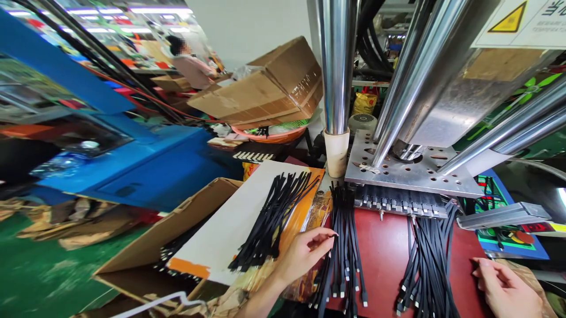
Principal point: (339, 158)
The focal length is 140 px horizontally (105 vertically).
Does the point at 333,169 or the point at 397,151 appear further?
the point at 333,169

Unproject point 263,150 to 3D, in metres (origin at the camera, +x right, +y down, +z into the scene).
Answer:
(-0.346, -0.049, 0.629)

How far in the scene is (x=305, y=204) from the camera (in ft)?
1.327

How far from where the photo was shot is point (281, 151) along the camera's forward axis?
2.079ft

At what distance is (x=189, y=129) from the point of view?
69.3cm

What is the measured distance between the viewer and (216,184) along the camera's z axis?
0.655m

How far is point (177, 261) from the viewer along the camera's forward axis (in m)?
0.305

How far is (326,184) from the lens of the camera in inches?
18.59

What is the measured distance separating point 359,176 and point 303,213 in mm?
227

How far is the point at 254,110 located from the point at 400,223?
64.9cm

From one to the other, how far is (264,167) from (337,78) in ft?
1.538

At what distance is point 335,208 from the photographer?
0.399 m

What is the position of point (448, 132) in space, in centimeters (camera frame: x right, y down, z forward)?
(16.9, -5.3, 21.4)

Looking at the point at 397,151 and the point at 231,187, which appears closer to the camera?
the point at 397,151

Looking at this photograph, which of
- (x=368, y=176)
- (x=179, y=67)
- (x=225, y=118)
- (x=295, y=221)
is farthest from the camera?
(x=179, y=67)

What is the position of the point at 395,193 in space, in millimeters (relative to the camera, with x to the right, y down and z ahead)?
(139, 115, 342)

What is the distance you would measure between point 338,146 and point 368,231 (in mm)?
307

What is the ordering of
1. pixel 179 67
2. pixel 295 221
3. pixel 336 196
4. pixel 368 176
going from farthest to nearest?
pixel 179 67
pixel 336 196
pixel 295 221
pixel 368 176

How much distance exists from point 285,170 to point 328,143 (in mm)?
263

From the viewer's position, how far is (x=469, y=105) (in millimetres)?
172

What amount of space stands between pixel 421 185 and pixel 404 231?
0.201 m

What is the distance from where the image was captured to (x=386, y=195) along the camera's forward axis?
341 mm
